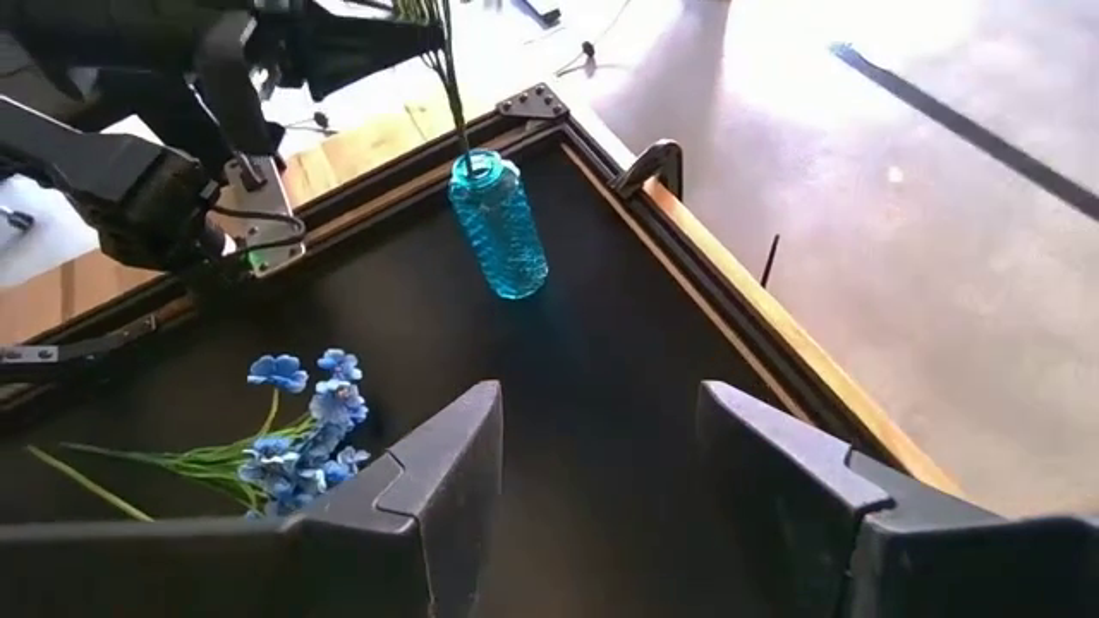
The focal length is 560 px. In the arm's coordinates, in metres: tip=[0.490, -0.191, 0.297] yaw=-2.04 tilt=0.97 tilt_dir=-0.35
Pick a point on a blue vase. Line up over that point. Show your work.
Blue vase: pixel (490, 203)
Where the gripper would land: (656, 598)
Error right in the image: about -0.093 m
Error up in the image: about 0.245 m
Image right, in the arm's axes = (cos(yaw), sin(yaw)) = (cos(-2.04), sin(-2.04)) = (-0.452, -0.892)
Image up, in the arm's axes = (-sin(yaw), cos(yaw)) = (0.892, -0.452)
Move = error right * image right + error up * image up = -0.093 * (-0.452, -0.892) + 0.245 * (0.892, -0.452) = (0.261, -0.028) m
Target = tip + move = (0.490, -0.191) + (0.261, -0.028) = (0.751, -0.219) m
Length of the move = sqrt(0.261^2 + (-0.028)^2) = 0.262 m
Already lined up (within 0.02 m)? 0.262 >= 0.02, so no
